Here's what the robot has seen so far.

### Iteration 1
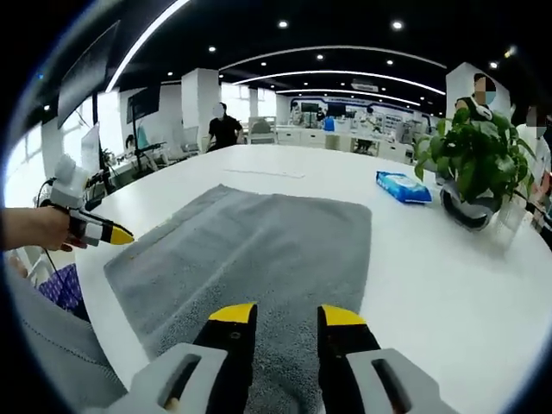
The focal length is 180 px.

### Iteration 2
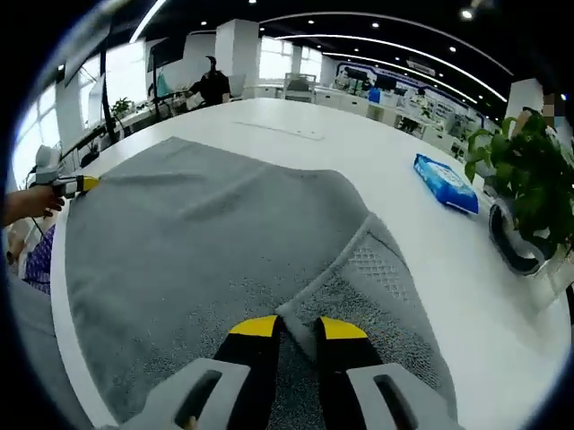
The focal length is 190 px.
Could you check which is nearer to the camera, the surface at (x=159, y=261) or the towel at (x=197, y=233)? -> the surface at (x=159, y=261)
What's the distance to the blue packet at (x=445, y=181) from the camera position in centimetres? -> 25.4 cm
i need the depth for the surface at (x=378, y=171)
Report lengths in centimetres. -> 30.7 cm
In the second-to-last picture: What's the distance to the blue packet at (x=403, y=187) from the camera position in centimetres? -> 37.6 cm
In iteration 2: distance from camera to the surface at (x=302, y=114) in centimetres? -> 59.1 cm
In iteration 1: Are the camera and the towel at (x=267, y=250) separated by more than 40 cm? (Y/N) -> N
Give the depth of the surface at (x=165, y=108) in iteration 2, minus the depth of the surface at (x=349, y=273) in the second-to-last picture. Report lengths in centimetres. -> 107.2 cm
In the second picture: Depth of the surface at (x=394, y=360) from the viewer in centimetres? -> 8.6 cm
